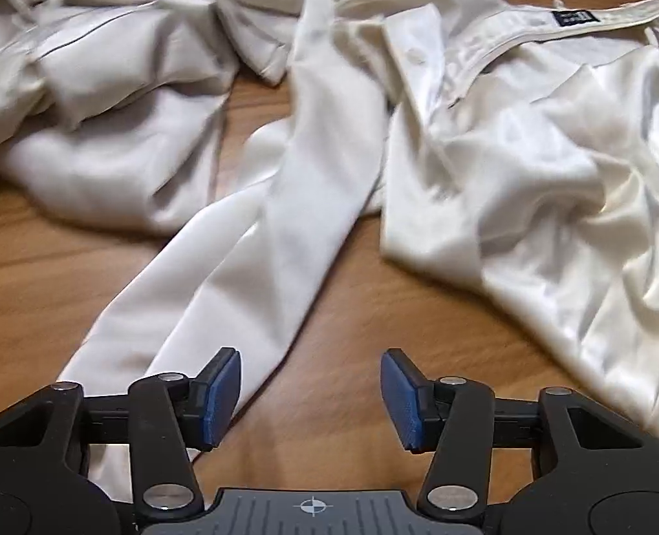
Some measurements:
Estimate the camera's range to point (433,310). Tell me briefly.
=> The scene depth at point (433,310) is 9.8 in.
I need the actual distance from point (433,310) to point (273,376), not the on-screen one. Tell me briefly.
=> The Euclidean distance from point (433,310) to point (273,376) measures 3.5 in.
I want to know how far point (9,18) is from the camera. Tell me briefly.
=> Looking through the camera, point (9,18) is about 9.9 in away.
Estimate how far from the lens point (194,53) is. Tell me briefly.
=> Point (194,53) appears at a camera distance of 10.0 in.
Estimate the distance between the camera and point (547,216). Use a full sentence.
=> From where the picture was taken, point (547,216) is about 10.1 in away.
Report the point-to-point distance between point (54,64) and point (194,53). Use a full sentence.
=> The real-world distance between point (54,64) and point (194,53) is approximately 3.2 in.
